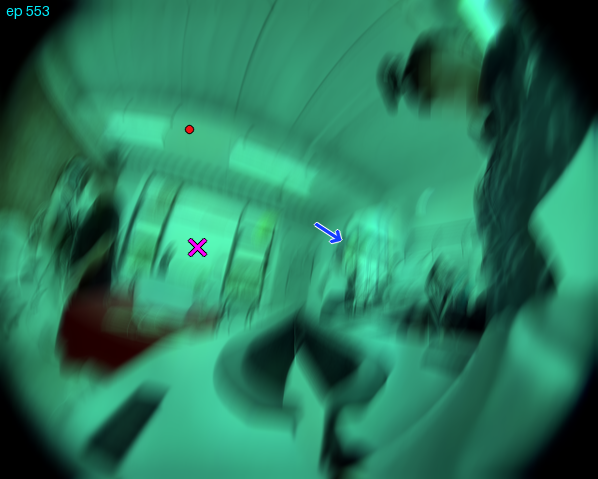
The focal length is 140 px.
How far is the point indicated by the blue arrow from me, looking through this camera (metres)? 3.50
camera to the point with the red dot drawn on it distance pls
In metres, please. 1.65
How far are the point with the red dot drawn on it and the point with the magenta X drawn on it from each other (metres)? 2.22
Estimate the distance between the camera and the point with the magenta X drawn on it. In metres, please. 2.49
